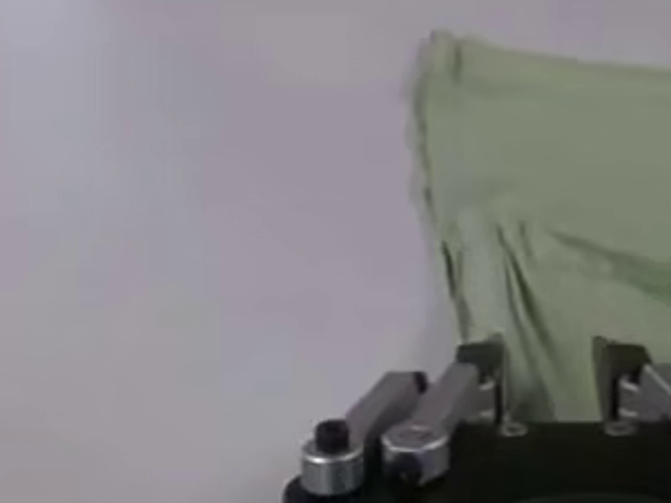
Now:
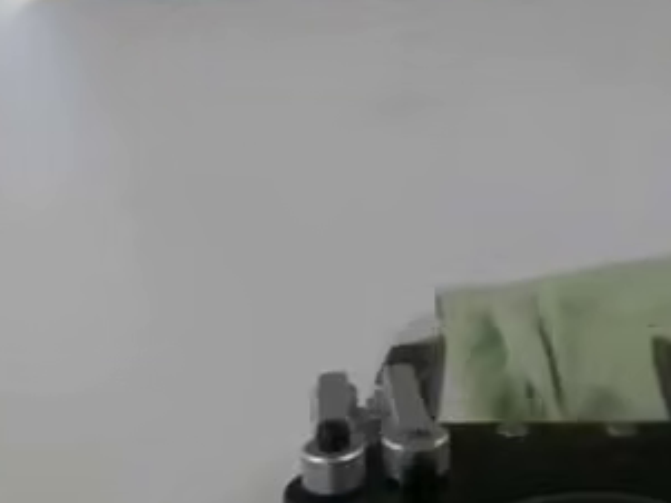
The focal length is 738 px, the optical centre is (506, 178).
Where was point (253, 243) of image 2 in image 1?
[254, 122]
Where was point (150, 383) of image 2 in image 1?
[151, 217]
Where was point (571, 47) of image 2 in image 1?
[569, 8]
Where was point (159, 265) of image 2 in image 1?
[169, 126]
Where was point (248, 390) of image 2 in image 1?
[235, 236]
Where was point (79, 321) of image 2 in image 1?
[94, 158]
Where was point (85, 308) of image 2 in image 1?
[101, 149]
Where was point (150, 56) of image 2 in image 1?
out of view
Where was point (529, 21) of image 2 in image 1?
out of view
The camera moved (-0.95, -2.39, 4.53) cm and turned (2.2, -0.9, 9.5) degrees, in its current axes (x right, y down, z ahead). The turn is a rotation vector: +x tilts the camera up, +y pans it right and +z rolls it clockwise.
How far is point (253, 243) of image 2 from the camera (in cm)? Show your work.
In image 1: (254, 122)
Lens distortion: small
With the camera's turn undone = (254, 122) rotated by (-2.2, 0.9, -9.5) degrees = (264, 192)
Parallax in y = 192 - 243 = -51 px
Pixels from centre = 192 - 178 = 14 px
Depth = (focal length · move down - pixels from centre · move ahead) / parallax = (738 · (-2.39) - 14 · 4.53) / (-51) = (-1763.82 - 63.42) / (-51) = -1827.24 / (-51) = 35.8 cm
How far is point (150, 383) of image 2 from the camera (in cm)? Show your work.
In image 1: (151, 217)
Lens distortion: small
With the camera's turn undone = (151, 217) rotated by (-2.2, 0.9, -9.5) degrees = (177, 302)
Parallax in y = 302 - 383 = -81 px
Pixels from centre = 302 - 178 = 124 px
Depth = (focal length · move down - pixels from centre · move ahead) / parallax = (738 · (-2.39) - 124 · 4.53) / (-81) = (-1763.82 - 561.72) / (-81) = -2325.54 / (-81) = 28.7 cm
